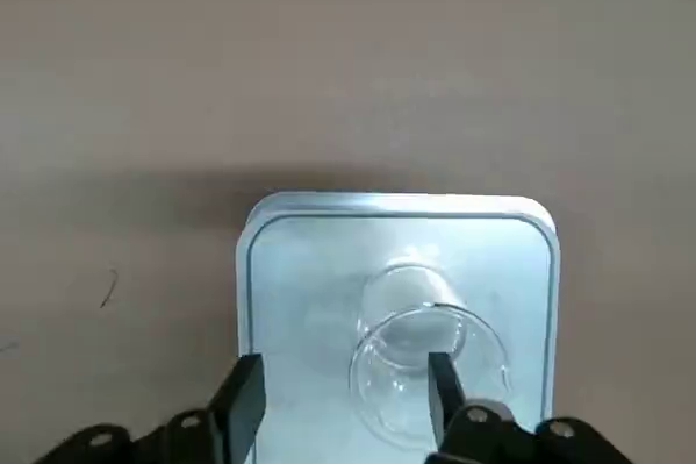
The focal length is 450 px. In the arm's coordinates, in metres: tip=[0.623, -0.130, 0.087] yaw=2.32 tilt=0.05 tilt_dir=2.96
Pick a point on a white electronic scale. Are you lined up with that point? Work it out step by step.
White electronic scale: pixel (301, 266)
Going straight down, the gripper lands at: (350, 323)
Gap right in the picture ~ -0.021 m
Gap up in the picture ~ 0.027 m
Picture right, in the arm's axes = (cos(yaw), sin(yaw)) = (cos(2.32), sin(2.32)) = (-0.681, 0.732)
Picture up, in the arm's axes = (-sin(yaw), cos(yaw)) = (-0.732, -0.681)
Move = gap right * picture right + gap up * picture up = -0.021 * (-0.681, 0.732) + 0.027 * (-0.732, -0.681) = (-0.005, -0.034) m
Target = tip + move = (0.623, -0.130) + (-0.005, -0.034) = (0.618, -0.164) m
Length of the move = sqrt((-0.005)**2 + (-0.034)**2) = 0.034 m
Lined up (within 0.02 m)? 0.034 >= 0.02, so no
